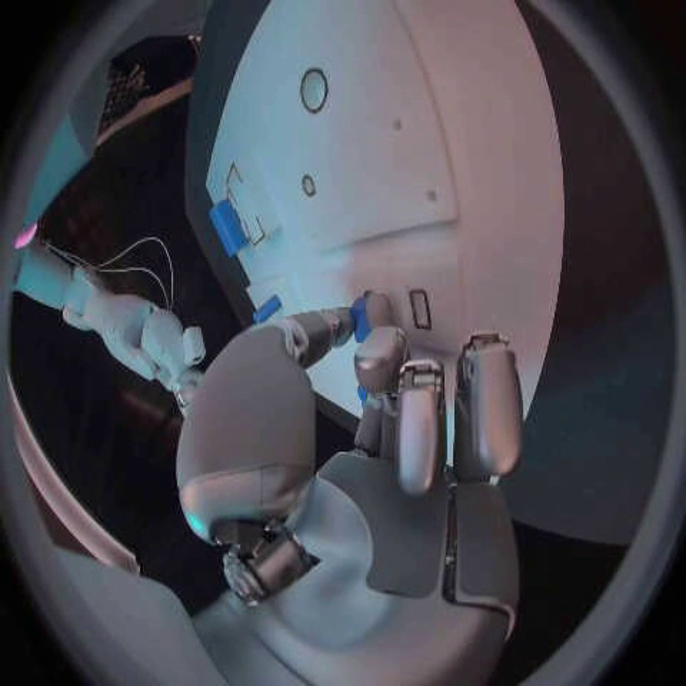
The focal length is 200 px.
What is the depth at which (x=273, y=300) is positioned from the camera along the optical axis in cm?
23.2

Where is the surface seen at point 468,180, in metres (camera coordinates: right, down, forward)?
(0.053, -0.056, 0.063)

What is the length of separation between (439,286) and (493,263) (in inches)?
1.26

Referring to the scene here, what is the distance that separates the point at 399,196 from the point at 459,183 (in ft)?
0.097

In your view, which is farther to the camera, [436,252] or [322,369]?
[322,369]

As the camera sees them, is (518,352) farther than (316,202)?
No

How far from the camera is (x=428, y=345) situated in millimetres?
127

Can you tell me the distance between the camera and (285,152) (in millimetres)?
108

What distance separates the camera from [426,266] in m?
0.100

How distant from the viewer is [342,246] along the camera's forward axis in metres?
0.132

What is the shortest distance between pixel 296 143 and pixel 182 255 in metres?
0.638

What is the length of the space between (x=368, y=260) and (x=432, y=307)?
0.158 ft

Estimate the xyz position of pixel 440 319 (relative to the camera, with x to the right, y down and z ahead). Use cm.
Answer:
(5.8, -1.2, 11.0)

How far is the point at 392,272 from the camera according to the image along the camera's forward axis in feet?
0.383

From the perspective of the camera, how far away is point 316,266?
163 mm

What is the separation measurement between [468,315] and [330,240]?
3.84 inches

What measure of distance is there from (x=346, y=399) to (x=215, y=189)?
332mm

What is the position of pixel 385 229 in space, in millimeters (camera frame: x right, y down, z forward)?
(22, -50, 99)

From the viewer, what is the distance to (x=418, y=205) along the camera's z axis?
0.264 feet

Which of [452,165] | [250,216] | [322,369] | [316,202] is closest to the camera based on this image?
[452,165]

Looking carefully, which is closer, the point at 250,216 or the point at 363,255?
the point at 363,255

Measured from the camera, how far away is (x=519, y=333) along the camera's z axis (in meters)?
0.080

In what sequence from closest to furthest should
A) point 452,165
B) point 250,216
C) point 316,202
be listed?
point 452,165
point 316,202
point 250,216
